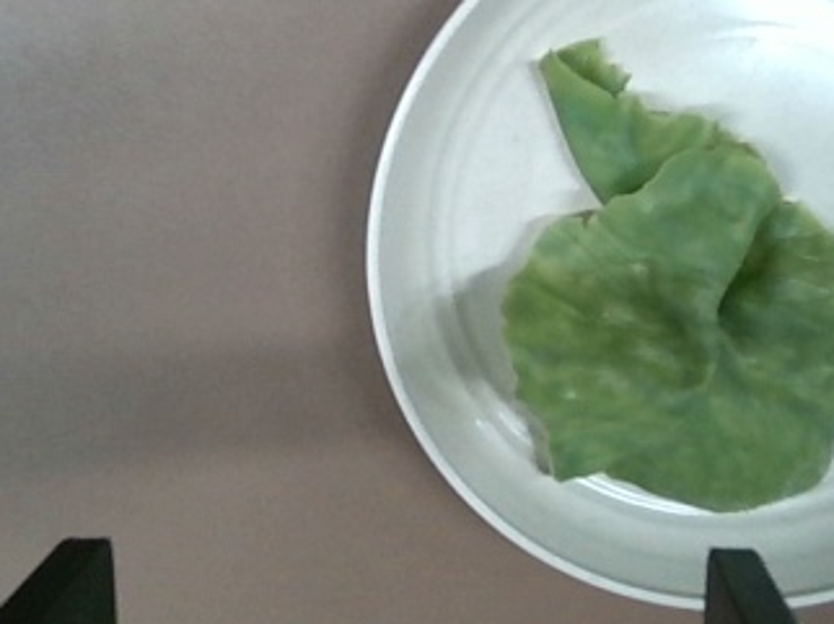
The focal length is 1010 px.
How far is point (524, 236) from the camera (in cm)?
27.4
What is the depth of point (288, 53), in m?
0.266
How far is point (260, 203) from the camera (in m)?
0.275
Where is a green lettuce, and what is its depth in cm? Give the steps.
Pixel: (682, 319)
Edges: (659, 492), (718, 124)
Size in pixels = sqrt((718 - 659)**2 + (492 - 124)**2) = 373 px
Physical size ~ 10.3 cm
Distance from the camera = focal length * physical size / size in pixels = 1010 * 10.3 / 373 = 27.9 cm
